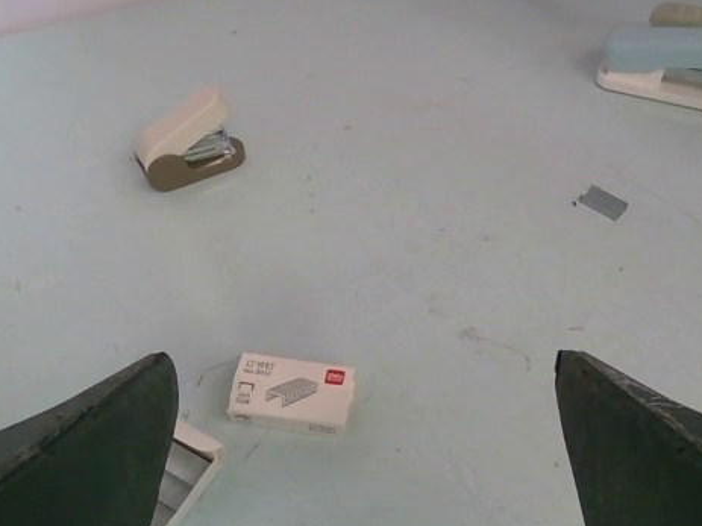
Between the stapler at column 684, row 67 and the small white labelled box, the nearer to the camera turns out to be the small white labelled box.
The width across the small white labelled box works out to three centimetres.
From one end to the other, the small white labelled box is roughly five centimetres.
